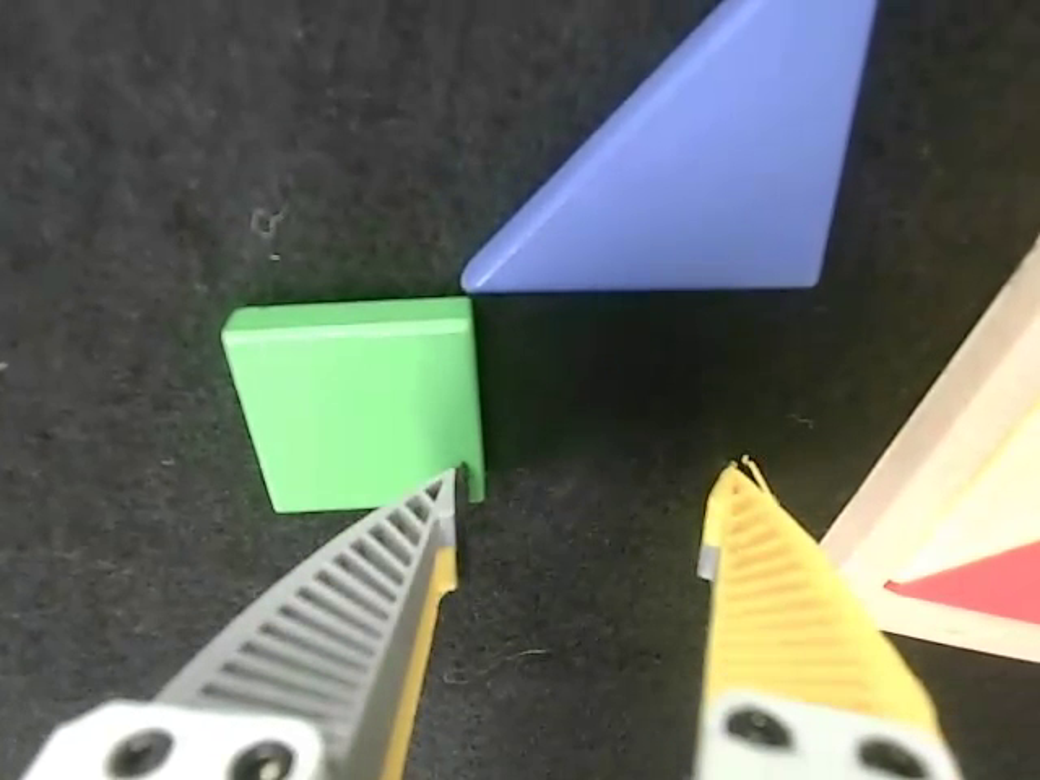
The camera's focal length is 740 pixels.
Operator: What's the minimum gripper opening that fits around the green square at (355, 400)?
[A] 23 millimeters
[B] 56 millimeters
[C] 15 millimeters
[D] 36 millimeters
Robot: [D]
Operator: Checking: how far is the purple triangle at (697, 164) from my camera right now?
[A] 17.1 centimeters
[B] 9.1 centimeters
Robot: [B]
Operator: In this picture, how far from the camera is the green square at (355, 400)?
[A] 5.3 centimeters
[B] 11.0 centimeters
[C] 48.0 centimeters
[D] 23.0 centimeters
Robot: [B]
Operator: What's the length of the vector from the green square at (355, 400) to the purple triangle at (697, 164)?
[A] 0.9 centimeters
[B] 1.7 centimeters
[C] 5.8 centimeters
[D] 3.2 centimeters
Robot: [C]
